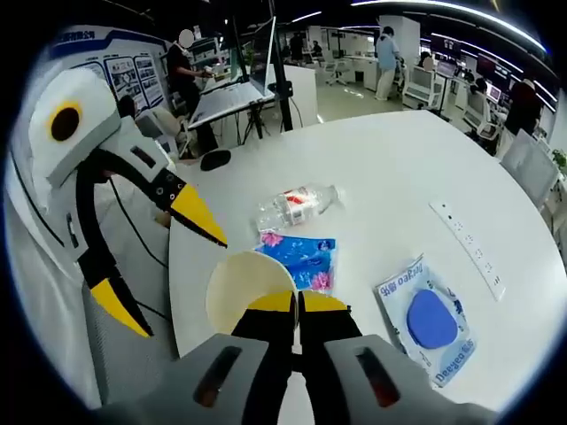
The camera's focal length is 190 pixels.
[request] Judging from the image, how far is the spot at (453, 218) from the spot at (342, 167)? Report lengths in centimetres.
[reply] about 30.1 cm
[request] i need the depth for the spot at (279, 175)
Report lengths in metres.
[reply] about 0.450 m
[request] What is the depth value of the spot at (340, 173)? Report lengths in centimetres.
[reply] about 43.1 cm
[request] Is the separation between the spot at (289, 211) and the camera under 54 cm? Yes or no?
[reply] yes
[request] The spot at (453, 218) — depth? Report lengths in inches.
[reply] about 12.0 in
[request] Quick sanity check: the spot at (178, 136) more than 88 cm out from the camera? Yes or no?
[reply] yes
